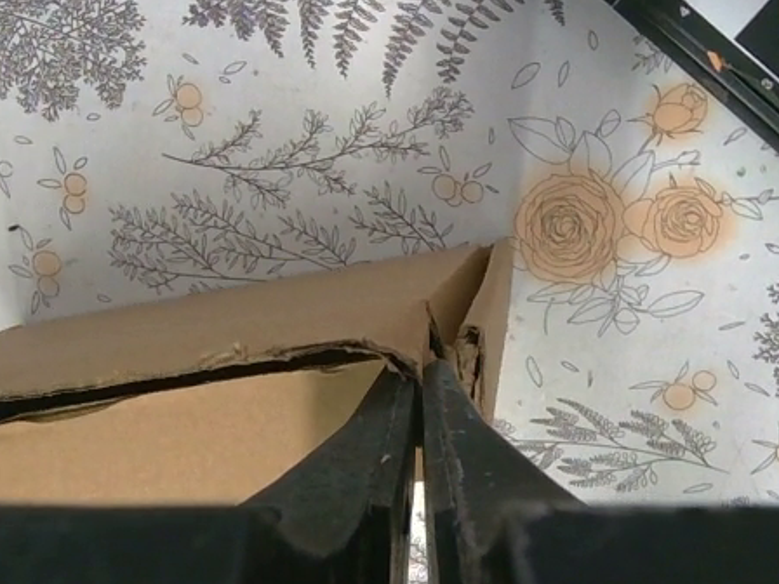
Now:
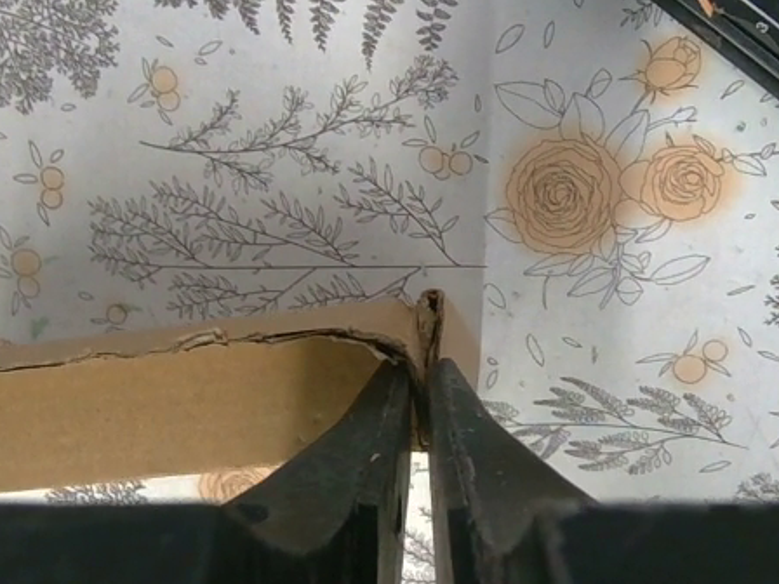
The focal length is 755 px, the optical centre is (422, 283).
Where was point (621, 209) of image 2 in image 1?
[623, 243]
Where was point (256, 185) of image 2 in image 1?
[274, 201]
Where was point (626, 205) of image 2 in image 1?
[628, 240]
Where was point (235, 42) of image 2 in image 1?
[259, 64]
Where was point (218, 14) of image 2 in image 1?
[243, 36]
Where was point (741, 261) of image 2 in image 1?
[734, 298]
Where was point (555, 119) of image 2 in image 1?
[565, 154]
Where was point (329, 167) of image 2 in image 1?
[345, 189]
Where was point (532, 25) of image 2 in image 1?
[548, 64]
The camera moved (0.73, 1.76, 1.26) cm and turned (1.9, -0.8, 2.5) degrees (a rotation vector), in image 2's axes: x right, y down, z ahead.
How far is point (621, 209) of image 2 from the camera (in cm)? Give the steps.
Same point in image 1: (623, 243)
Lens distortion: small
Corrected for the turn = (623, 243) rotated by (-1.9, 0.8, -2.5) degrees = (633, 259)
Shift in y = 259 − 209 = 50 px
Pixels from centre = 259 − 283 = -24 px
Depth = (focal length × move down − pixels from centre × move ahead) ÷ shift = (755 × 1.76 − (-24) × 1.26) ÷ 50 = (1328.8 − (-30.24)) ÷ 50 = 1359.04 ÷ 50 = 27.2 cm
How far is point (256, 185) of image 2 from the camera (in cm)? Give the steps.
Same point in image 1: (274, 201)
Lens distortion: small
Corrected for the turn = (274, 201) rotated by (-1.9, 0.8, -2.5) degrees = (282, 233)
Shift in y = 233 − 185 = 48 px
Pixels from centre = 233 − 283 = -50 px
Depth = (focal length × move down − pixels from centre × move ahead) ÷ shift = (755 × 1.76 − (-50) × 1.26) ÷ 48 = (1328.8 − (-63)) ÷ 48 = 1391.8 ÷ 48 = 29.0 cm
